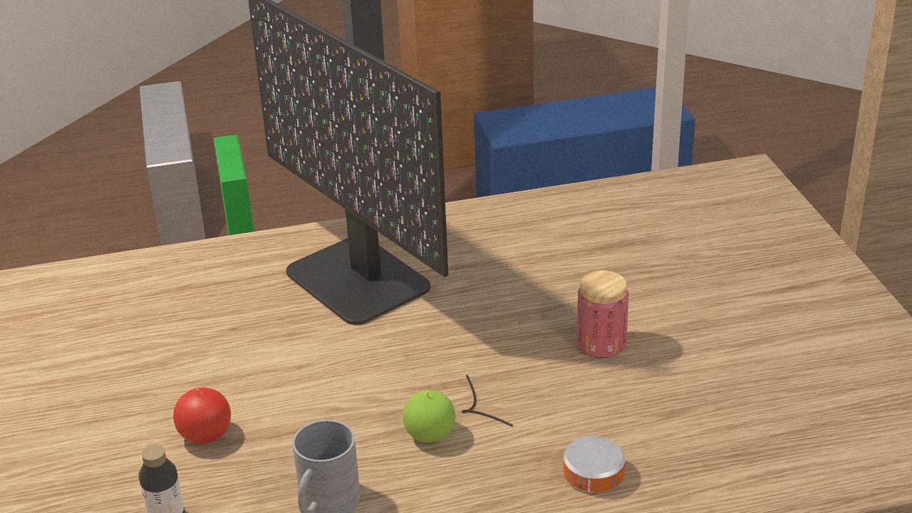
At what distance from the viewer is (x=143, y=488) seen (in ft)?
5.72

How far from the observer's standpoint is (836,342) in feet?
6.79

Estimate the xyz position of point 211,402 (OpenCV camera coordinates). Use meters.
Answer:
(-0.349, 0.209, 1.886)

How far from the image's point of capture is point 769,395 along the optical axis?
77.51 inches

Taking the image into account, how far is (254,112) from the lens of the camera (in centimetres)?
448.8

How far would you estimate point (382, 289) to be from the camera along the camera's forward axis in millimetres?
2212

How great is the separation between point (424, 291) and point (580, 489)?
526 millimetres

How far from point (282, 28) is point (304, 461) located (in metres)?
0.75

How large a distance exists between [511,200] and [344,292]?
16.27 inches

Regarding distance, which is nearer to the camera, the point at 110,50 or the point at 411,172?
the point at 411,172

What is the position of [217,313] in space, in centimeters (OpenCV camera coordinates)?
(-39.4, 9.4, 218.8)

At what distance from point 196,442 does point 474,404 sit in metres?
0.41

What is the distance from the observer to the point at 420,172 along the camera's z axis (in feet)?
6.39

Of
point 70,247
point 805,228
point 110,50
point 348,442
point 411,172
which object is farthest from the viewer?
point 110,50

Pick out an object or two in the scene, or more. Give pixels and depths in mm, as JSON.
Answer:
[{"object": "jar", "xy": [602, 313], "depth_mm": 2002}, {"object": "monitor", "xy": [354, 159], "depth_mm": 2094}]

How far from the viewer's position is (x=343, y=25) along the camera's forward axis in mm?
5071

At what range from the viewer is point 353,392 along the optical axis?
78.98 inches

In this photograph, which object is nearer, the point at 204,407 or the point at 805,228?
the point at 204,407
